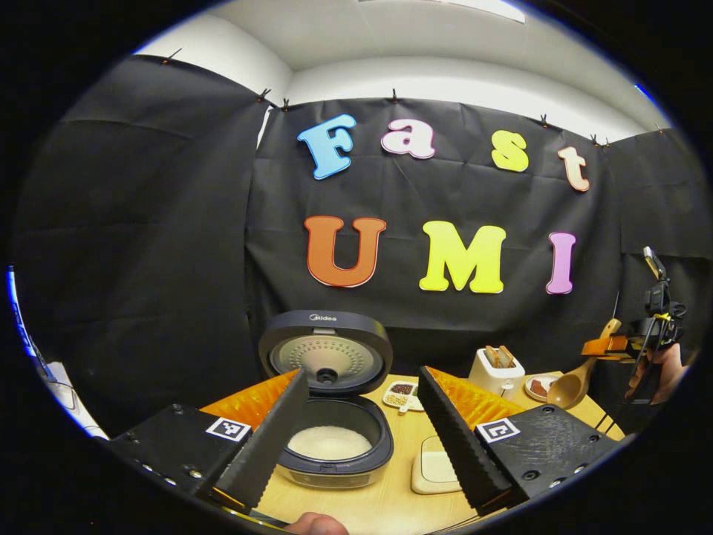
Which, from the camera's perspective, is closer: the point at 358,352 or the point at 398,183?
the point at 358,352

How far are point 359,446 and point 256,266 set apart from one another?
820 mm

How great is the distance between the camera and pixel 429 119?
81.8cm

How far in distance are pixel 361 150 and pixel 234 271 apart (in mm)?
755

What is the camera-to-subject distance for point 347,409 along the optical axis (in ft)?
1.26

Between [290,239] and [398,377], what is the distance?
27.75 inches

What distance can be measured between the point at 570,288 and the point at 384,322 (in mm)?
809

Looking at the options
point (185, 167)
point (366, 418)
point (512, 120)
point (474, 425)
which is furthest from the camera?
point (512, 120)

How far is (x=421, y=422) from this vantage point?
47.6 cm

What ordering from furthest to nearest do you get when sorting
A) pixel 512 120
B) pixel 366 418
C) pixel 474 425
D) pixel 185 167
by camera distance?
pixel 512 120
pixel 185 167
pixel 366 418
pixel 474 425

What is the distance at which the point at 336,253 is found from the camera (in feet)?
2.93

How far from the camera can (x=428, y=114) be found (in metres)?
0.81

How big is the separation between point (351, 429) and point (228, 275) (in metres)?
0.75

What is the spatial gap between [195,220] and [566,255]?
144.4 centimetres

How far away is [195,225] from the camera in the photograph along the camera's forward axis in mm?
681

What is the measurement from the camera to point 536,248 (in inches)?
30.08

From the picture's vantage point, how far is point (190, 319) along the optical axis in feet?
2.20

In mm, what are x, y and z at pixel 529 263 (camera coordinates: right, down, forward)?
(693, -20, 773)

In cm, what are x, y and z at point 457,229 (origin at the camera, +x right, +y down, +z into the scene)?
(38.6, -16.5, 83.9)

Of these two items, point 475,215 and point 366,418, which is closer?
point 366,418

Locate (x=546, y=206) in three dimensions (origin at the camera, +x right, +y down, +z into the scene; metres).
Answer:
(0.799, -0.302, 0.737)

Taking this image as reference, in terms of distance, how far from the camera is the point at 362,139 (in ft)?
2.84

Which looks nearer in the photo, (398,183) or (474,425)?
(474,425)
